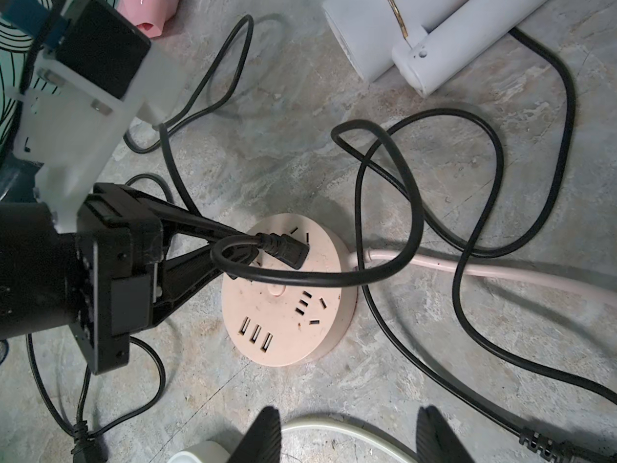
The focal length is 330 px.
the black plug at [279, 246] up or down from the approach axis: down
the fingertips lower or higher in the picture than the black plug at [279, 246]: lower
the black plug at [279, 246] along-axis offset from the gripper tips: 5.6 inches
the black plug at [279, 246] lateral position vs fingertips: 1.8 inches left
